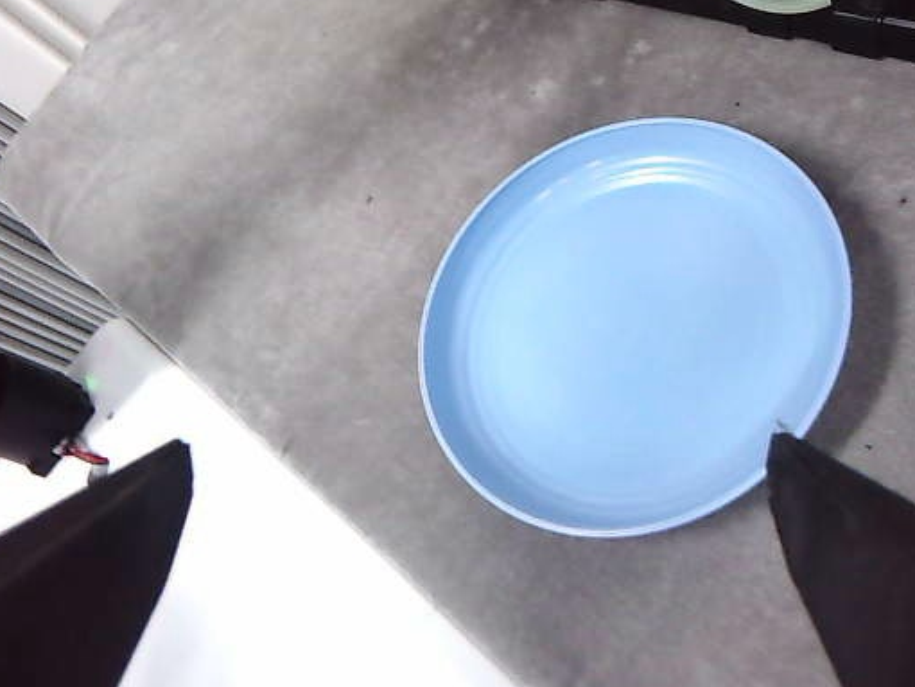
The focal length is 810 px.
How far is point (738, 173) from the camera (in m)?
0.370
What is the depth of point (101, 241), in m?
0.645
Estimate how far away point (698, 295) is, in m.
0.361
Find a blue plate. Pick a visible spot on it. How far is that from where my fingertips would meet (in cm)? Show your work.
Where the fingertips would meet: at (487, 462), depth ≈ 12.3 cm
Blue plate: at (636, 314), depth ≈ 37.2 cm
Forward = object depth - fingertip depth = 37.2 - 12.3 = 24.9 cm
Right of the fingertips ≈ 7.0 cm
Down from the fingertips ≈ -0.8 cm
Total distance = √(forward² + right² + down²) = √(24.9² + 7.0² + (-0.8)²) = 25.9 cm
